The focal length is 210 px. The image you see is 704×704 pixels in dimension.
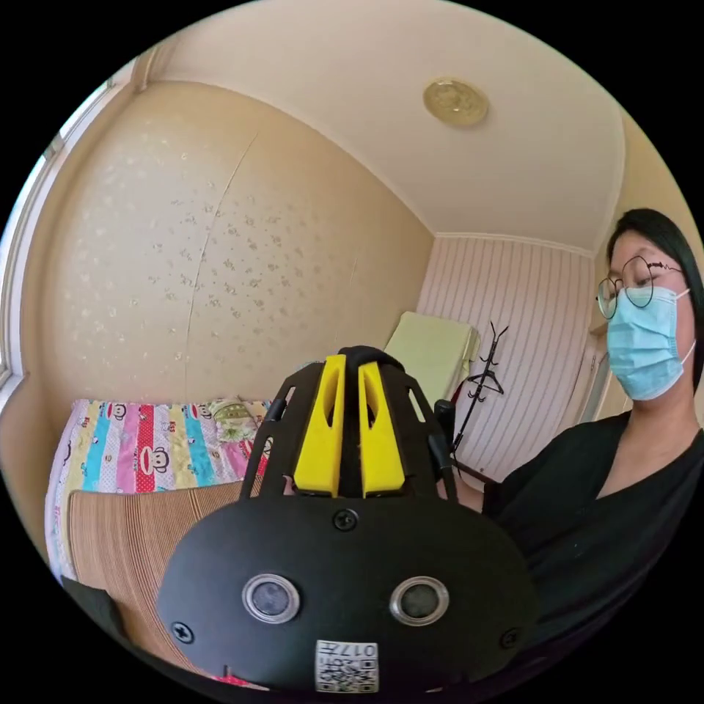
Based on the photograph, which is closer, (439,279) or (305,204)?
(305,204)

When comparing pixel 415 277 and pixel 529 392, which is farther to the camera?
pixel 415 277

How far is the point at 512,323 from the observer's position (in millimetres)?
2087

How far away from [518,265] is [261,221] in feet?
9.472

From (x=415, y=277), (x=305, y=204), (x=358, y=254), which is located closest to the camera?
(x=305, y=204)

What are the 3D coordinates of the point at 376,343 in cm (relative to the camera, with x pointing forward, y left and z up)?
(246.1, -23.7, 19.1)

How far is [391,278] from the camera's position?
7.917 ft

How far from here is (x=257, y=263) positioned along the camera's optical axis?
4.504ft

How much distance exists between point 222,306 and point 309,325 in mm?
784

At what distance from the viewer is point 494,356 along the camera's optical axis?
2229mm

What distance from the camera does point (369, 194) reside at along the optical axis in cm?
181.6

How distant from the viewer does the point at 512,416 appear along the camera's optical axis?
2.059 meters

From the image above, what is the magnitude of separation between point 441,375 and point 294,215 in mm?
2203

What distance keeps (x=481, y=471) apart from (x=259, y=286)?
329.6 centimetres

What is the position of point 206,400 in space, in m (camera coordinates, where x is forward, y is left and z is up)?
(1.387, 1.209, -0.326)

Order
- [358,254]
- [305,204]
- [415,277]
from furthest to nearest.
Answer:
[415,277] > [358,254] > [305,204]

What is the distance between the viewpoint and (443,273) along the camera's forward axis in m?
2.665

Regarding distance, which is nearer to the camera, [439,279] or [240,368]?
[240,368]

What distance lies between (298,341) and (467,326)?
1.929m

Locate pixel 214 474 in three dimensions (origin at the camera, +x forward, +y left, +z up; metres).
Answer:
(0.840, 0.754, -0.611)

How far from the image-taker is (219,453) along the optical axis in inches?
39.43

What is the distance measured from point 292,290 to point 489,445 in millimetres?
2884

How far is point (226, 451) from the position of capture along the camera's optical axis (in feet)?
3.419
